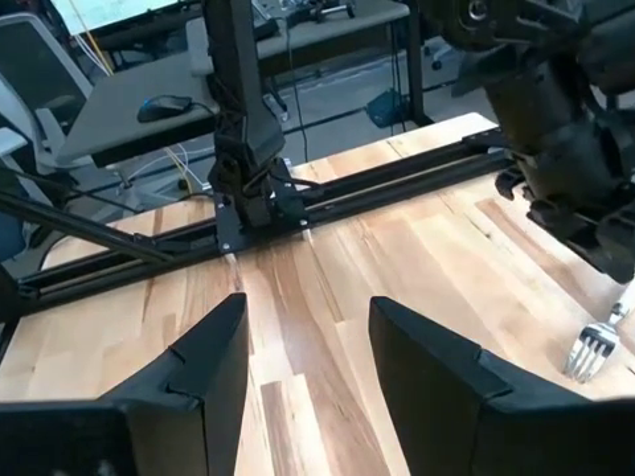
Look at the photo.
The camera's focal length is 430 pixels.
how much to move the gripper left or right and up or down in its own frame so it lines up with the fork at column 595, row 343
right: 25.2 centimetres and down: 15.0 centimetres

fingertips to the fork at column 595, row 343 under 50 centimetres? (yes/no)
yes

